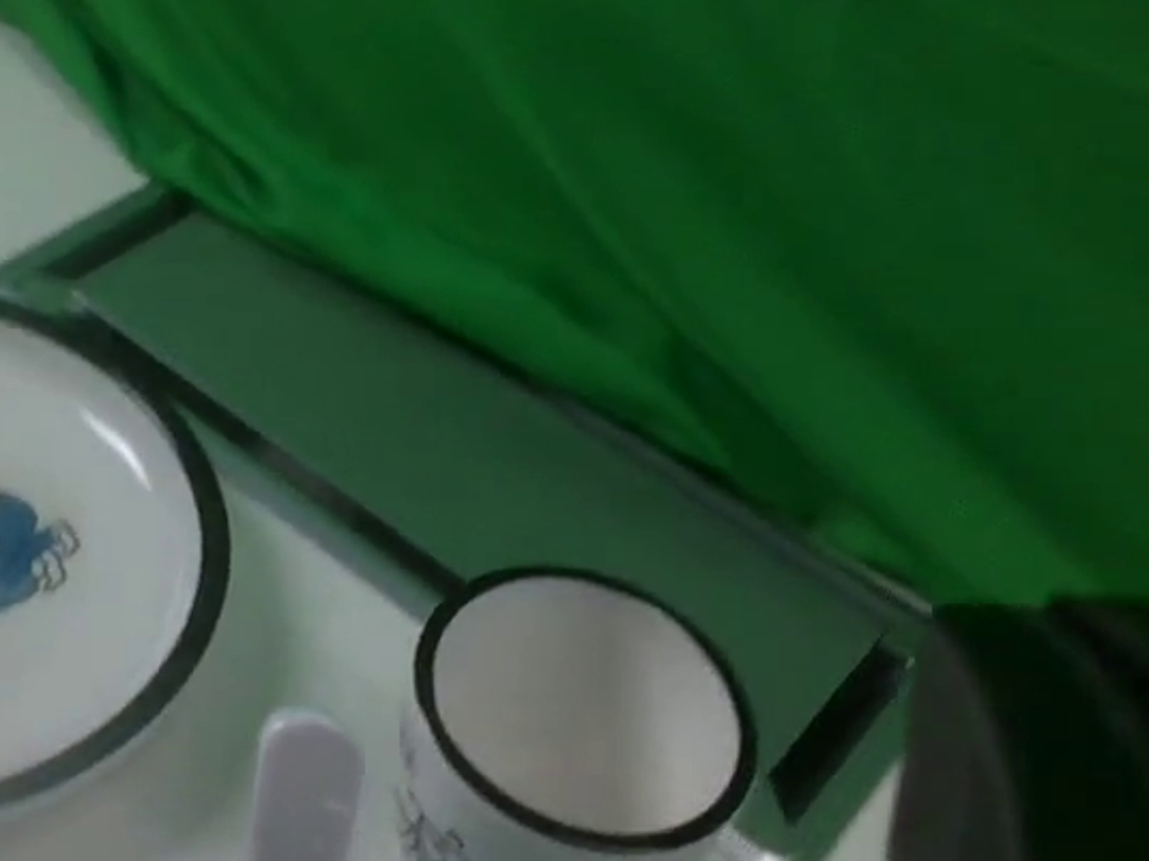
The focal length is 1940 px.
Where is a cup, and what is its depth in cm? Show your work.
Position in the image: (578, 726)
Opposite edges: (402, 765), (749, 790)
Size in pixels = sqrt((749 - 402)^2 + (790 - 765)^2) = 348 px
True size ≈ 7.4 cm
Depth = focal length * true size / size in pixels = 1940 * 7.4 / 348 = 41.3 cm
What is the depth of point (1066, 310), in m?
0.532
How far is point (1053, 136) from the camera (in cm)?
51.7
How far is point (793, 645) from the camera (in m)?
0.558
